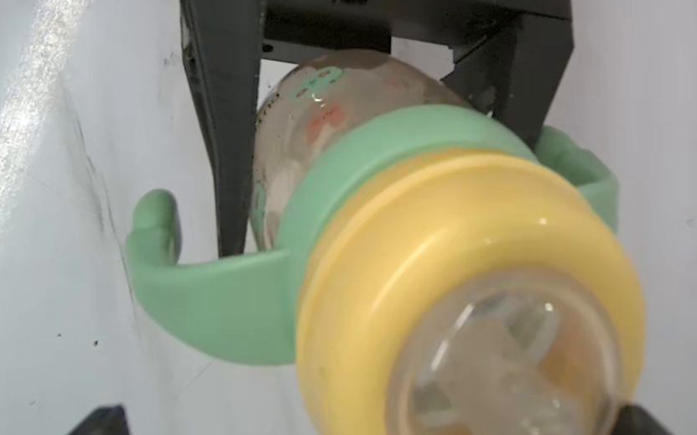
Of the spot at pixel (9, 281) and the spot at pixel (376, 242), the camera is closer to the spot at pixel (376, 242).
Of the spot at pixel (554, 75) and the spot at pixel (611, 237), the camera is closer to the spot at pixel (611, 237).
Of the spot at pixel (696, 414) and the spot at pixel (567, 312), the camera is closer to the spot at pixel (567, 312).
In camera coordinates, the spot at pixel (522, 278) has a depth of 8 cm.
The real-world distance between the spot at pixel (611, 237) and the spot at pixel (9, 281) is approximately 26 cm.
